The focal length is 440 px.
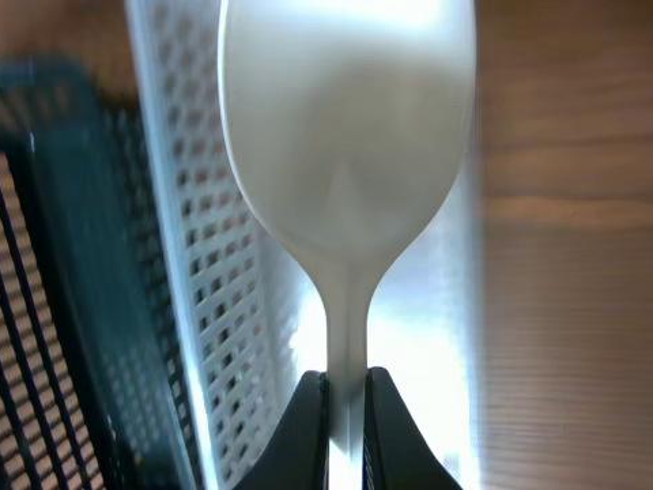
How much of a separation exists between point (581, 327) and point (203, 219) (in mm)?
217

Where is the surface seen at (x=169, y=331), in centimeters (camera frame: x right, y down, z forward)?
(-10.2, 5.6, 29.0)

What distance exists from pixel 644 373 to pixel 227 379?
9.23 inches

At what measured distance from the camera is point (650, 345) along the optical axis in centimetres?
24.4

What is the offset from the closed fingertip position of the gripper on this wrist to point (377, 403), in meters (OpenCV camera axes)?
(0.006, -0.008, -0.021)

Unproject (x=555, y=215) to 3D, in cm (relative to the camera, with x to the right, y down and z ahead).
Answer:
(12.7, -1.6, 24.0)

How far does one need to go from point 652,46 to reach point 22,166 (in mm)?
363

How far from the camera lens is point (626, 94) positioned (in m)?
0.222

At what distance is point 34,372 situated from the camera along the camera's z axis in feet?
0.901

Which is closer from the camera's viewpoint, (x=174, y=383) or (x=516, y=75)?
(x=516, y=75)

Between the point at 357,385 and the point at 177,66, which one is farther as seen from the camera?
the point at 177,66

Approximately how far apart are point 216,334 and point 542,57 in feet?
0.718

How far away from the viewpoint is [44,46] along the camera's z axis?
27.6 centimetres

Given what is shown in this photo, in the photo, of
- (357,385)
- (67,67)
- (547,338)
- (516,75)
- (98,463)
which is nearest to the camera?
(357,385)

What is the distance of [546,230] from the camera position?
0.796ft

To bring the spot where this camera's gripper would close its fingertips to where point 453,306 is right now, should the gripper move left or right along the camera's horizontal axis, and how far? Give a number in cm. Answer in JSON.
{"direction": "right", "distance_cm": 7.4}

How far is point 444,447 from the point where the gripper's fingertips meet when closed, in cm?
22.0

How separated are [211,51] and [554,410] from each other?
282 mm

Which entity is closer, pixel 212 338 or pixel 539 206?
pixel 212 338

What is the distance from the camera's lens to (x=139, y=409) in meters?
0.308

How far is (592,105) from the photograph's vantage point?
226mm

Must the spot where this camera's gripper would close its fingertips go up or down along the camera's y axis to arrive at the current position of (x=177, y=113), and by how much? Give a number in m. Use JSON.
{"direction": "up", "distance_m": 0.092}

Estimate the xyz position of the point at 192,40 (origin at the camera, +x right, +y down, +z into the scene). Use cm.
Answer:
(-6.3, -9.7, 20.8)

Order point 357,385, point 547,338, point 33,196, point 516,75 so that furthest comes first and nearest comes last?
point 33,196 > point 547,338 > point 516,75 > point 357,385

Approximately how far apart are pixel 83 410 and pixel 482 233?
28.4 centimetres

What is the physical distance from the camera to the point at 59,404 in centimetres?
28.7

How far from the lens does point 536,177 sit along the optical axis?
9.38 inches
